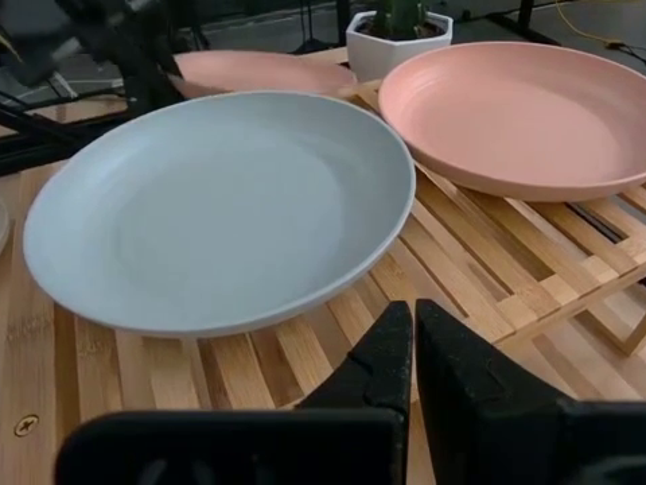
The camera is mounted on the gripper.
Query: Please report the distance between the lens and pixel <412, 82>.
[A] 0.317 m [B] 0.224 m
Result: A
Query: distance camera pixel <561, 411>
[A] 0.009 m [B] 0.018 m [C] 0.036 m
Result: C
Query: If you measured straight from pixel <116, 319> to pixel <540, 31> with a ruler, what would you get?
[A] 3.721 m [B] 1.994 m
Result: A
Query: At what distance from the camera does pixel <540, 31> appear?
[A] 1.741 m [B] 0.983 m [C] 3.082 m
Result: C
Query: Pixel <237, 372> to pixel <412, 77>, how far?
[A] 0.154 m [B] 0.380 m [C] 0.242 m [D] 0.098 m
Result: C
